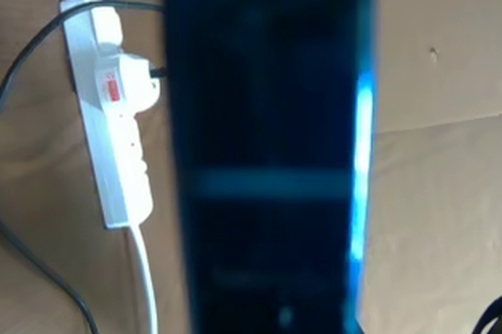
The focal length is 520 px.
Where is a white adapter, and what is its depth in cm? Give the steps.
Pixel: (119, 88)
Endpoints: (100, 9), (145, 218)
Size in the image = sqrt((145 - 100)**2 + (218 - 9)**2) = 214 px
Physical size ~ 19.3 cm
Distance = focal length * physical size / size in the image = 520 * 19.3 / 214 = 46.9 cm
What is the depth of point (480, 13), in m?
0.808
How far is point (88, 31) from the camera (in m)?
0.439
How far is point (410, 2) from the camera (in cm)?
82.3
